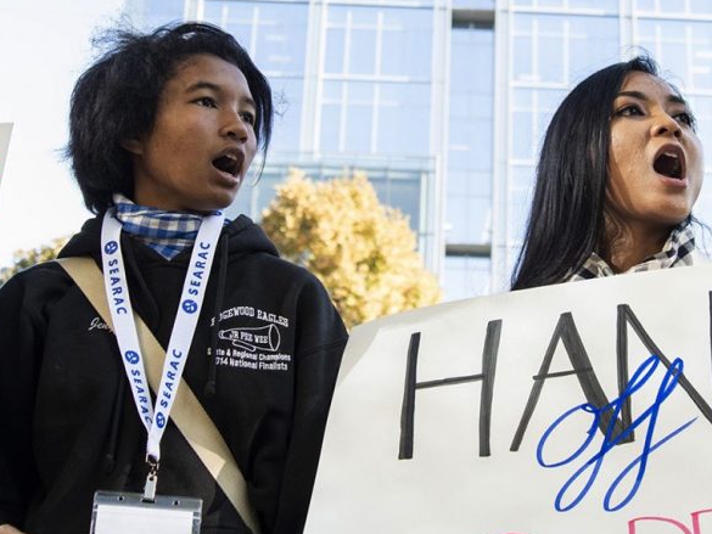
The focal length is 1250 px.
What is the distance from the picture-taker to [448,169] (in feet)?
143

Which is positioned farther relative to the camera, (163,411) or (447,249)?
(447,249)

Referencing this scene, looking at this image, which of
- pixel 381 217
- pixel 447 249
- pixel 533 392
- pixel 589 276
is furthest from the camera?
pixel 447 249

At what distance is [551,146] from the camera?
261cm

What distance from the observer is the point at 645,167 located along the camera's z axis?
242 centimetres

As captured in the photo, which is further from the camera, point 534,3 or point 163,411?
point 534,3

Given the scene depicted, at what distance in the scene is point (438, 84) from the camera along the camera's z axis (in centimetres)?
4381

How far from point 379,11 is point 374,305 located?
2217 cm

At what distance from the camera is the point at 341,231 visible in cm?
2527

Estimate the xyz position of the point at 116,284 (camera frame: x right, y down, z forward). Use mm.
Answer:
(-422, 27, 2246)

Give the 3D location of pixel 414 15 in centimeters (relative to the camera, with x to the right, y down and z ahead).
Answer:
(211, -909, 4449)

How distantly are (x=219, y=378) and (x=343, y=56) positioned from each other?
42.6 metres

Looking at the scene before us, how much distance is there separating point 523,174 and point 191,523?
4103 centimetres

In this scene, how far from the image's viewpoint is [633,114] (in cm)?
249

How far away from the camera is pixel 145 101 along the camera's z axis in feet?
8.70

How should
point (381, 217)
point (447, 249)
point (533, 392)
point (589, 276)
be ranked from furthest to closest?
1. point (447, 249)
2. point (381, 217)
3. point (589, 276)
4. point (533, 392)

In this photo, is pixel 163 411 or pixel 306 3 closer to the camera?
pixel 163 411

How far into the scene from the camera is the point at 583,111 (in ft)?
8.41

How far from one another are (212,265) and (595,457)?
841mm

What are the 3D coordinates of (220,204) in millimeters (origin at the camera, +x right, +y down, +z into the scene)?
(-270, -127, 2529)

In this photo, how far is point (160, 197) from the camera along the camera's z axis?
2604 mm

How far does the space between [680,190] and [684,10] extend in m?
44.1

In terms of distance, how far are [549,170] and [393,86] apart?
41.8 meters
